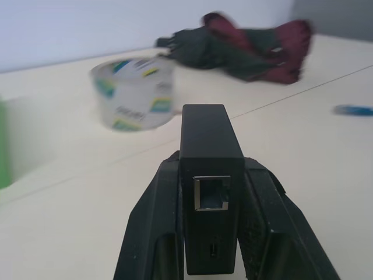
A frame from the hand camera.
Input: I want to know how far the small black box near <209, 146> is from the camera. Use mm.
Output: 75
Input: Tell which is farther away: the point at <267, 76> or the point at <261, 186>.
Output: point at <267, 76>
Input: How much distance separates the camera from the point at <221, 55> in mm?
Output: 442
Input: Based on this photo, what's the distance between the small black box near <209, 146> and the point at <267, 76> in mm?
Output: 381
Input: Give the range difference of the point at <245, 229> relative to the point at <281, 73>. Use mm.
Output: -330
